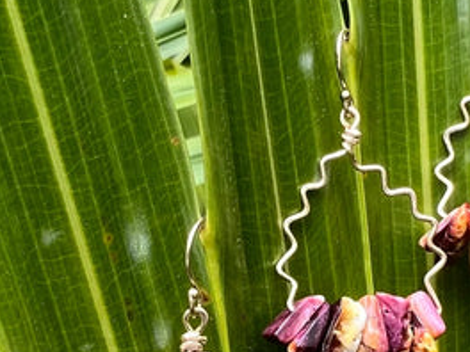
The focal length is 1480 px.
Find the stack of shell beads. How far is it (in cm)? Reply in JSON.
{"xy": [356, 333], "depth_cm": 23.2}
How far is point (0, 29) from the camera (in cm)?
21.3
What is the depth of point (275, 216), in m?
0.237
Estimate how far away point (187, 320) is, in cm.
22.9
